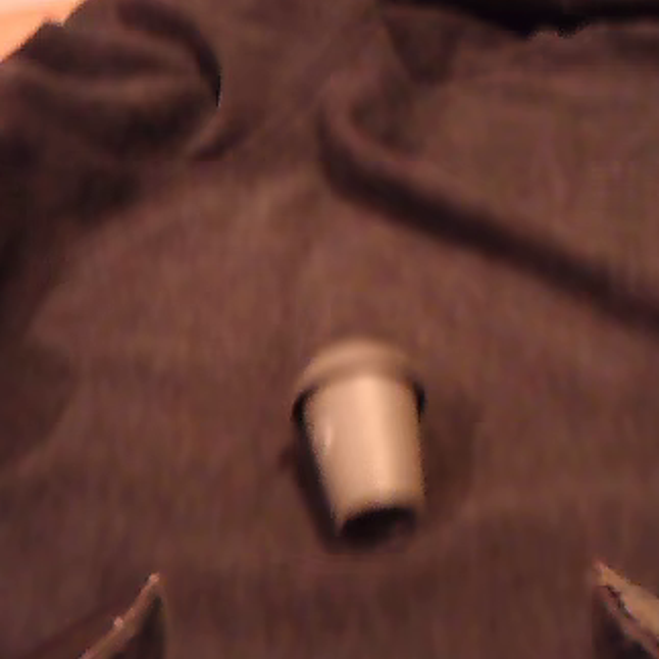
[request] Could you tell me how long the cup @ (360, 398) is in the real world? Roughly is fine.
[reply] 0.05 m
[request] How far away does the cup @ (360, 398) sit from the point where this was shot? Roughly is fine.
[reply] 0.22 m
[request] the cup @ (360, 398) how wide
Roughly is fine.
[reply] 0.03 m
